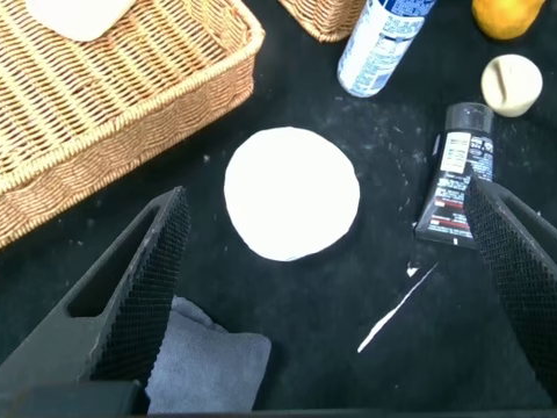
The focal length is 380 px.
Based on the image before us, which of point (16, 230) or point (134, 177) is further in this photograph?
point (134, 177)

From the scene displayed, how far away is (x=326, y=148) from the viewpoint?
298mm

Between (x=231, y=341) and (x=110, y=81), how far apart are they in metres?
0.24

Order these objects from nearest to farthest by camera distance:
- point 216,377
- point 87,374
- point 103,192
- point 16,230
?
point 87,374
point 216,377
point 16,230
point 103,192

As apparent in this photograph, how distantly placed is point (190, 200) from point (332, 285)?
13.4 cm

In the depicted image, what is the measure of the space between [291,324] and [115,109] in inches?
8.95

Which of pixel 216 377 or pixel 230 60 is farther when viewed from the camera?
pixel 230 60

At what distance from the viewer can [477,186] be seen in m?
0.11

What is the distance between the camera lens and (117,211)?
0.973 feet

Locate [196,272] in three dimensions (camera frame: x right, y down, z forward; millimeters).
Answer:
(-62, 48, 290)

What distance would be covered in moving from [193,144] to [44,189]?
117mm

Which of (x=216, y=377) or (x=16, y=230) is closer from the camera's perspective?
(x=216, y=377)

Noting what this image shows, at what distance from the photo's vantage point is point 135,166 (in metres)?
0.31

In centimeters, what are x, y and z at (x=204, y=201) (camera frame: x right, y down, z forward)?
(-6.0, -0.6, 31.0)

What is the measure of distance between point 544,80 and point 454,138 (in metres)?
0.20

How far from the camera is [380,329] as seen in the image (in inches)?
11.66

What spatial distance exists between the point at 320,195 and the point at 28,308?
8.71 inches

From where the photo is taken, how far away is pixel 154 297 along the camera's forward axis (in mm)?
95

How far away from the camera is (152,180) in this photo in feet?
1.01

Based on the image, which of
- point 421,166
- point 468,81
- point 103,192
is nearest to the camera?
point 103,192

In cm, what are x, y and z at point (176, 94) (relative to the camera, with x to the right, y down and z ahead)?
(-7.0, -8.0, 26.4)

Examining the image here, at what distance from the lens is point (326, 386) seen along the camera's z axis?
0.28 m

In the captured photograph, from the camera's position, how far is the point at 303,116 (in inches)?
13.86
